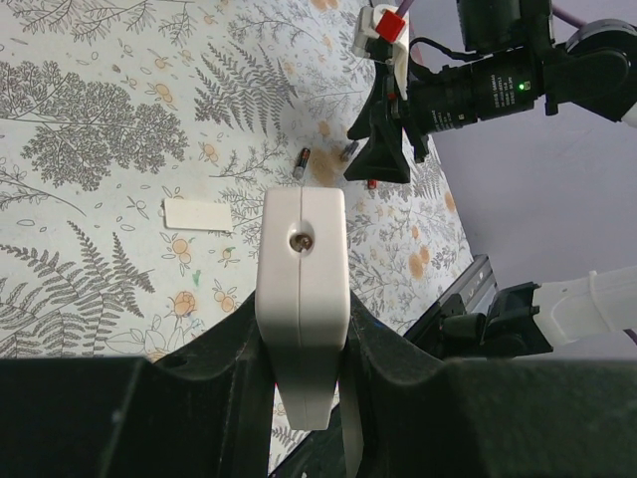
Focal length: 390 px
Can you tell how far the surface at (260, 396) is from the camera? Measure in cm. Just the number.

10

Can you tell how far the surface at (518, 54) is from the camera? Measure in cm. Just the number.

34

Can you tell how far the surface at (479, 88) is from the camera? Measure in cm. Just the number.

35

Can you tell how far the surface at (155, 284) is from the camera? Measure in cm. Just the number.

28

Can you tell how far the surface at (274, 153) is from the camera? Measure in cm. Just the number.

40

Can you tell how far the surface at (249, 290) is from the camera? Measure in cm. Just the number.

34

